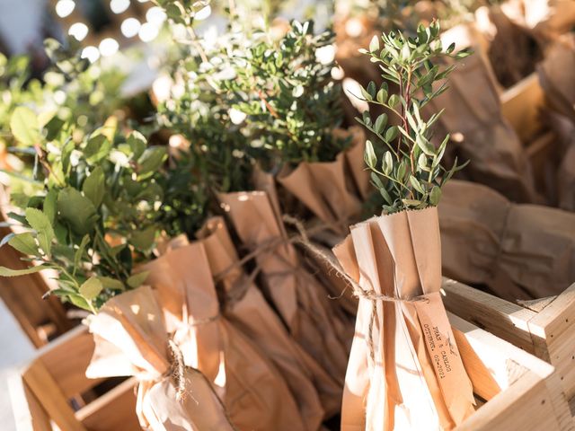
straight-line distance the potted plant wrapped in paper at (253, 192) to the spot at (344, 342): 18.0 centimetres
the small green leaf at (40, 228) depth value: 67.5 centimetres
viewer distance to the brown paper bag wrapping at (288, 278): 81.6 centimetres
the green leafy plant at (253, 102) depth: 75.5 centimetres
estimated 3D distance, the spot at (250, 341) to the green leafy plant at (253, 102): 22.9 centimetres
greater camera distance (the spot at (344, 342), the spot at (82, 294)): The spot at (344, 342)
